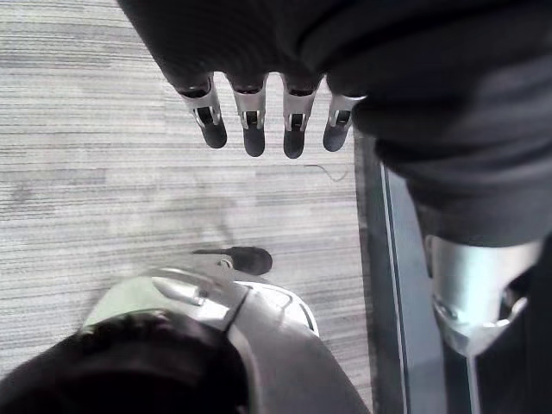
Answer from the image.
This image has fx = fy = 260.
Prompt: i need the depth for the spot at x=399, y=297
(in centimeters) A rough figure will do.
Response: 50 cm or so.

Prompt: Please report the distance between the lens and the spot at x=338, y=376. (in centimeters) A rough figure will do.
Response: Approximately 15 cm.

Prompt: Any idea how far the spot at x=111, y=250 is from the spot at x=455, y=235? (in centimeters) A rough figure will do.
Response: approx 60 cm

